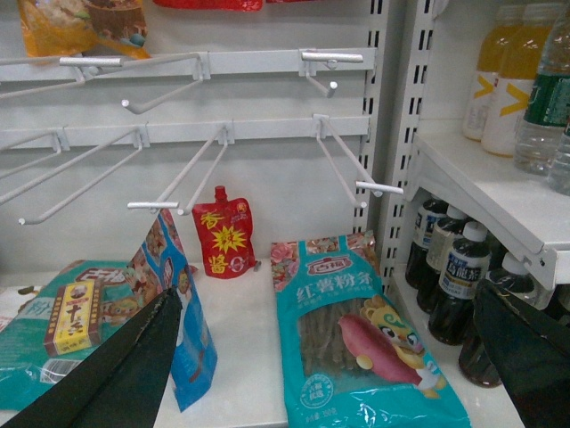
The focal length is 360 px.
What's the range from the camera to the point at (102, 24)?
That's 441 millimetres.
Please determine how far apart the point at (437, 162) and the point at (176, 115) are.
Best guess: 398 millimetres.
Could you estimate how far the point at (114, 308) is from the camera?
Looks like 508 millimetres.
